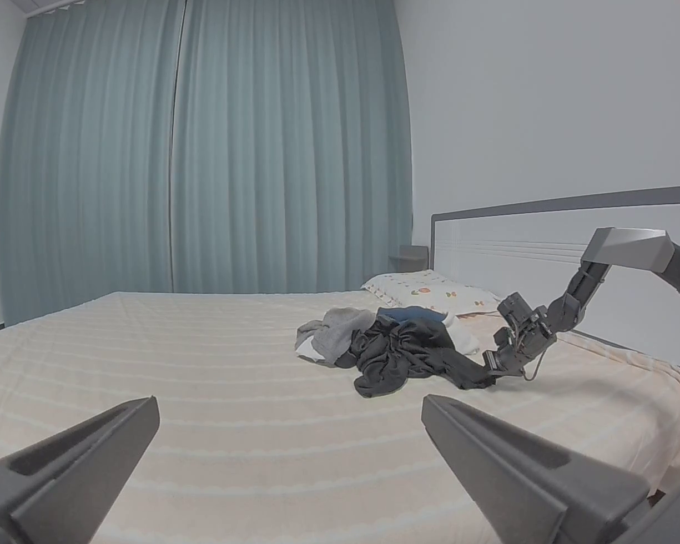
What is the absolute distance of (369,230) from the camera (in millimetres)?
2022

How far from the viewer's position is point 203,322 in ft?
3.244

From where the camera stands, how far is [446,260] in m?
1.629

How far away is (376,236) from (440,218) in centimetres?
51.4

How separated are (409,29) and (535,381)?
2322 millimetres

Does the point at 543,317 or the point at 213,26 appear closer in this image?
the point at 543,317

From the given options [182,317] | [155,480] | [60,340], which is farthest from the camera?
[182,317]

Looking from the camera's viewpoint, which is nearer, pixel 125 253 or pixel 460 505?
pixel 460 505

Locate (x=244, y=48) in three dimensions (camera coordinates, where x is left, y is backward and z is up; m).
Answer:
(0.618, -1.632, 1.593)

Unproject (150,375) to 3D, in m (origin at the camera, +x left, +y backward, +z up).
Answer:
(0.426, -0.552, -0.246)

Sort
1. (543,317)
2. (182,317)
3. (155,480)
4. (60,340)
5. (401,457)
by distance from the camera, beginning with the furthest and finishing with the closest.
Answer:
(182,317), (60,340), (543,317), (401,457), (155,480)

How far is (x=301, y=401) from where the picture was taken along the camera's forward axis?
53.8 cm

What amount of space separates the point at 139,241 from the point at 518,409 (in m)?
2.076

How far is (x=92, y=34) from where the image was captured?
128.9 centimetres

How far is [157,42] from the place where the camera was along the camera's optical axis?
4.781 feet

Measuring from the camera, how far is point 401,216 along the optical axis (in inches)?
81.49

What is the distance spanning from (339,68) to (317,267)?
1.447m

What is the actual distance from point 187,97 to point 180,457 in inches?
81.82

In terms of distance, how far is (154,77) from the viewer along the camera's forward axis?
1497 mm

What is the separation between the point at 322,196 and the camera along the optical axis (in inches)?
74.59

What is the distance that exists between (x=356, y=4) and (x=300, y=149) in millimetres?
1370

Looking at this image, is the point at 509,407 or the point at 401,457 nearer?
the point at 401,457

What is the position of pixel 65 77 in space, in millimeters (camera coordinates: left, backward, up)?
(2035, -1287, 1511)
